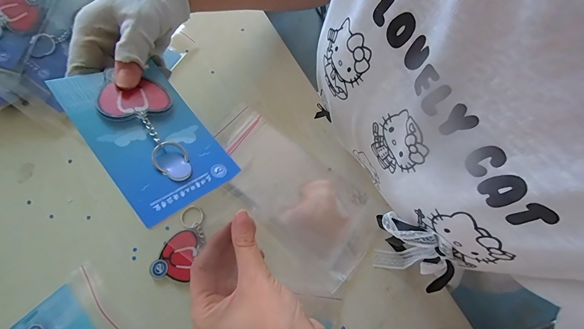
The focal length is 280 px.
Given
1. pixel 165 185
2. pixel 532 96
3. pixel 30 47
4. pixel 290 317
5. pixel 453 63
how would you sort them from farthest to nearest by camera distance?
pixel 30 47 > pixel 165 185 > pixel 290 317 > pixel 453 63 > pixel 532 96

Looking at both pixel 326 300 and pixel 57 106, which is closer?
pixel 326 300

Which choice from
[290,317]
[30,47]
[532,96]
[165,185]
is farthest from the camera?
[30,47]

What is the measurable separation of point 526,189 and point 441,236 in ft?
0.22

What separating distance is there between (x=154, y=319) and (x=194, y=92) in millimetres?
254

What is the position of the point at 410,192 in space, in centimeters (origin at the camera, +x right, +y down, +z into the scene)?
(8.7, 2.0, 20.9)

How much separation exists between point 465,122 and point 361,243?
0.562 ft

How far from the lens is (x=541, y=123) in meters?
0.14

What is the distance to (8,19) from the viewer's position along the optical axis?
13.00 inches

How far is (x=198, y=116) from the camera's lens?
342mm

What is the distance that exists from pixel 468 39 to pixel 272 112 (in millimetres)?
231

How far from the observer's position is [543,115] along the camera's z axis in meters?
0.13

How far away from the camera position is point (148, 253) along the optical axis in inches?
11.53

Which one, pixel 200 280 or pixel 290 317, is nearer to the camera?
pixel 290 317

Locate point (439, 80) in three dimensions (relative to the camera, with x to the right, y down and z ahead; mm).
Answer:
(84, -48, 163)

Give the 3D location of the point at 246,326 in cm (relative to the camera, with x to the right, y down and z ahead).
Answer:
(-3.0, 10.6, 18.5)

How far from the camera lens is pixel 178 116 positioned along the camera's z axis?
0.765 ft

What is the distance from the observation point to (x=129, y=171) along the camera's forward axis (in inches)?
7.89

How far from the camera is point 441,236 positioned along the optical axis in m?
0.20

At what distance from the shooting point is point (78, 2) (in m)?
0.36

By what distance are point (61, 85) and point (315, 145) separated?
0.24m

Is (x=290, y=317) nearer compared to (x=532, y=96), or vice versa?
(x=532, y=96)

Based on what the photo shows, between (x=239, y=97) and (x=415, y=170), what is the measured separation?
0.23 m
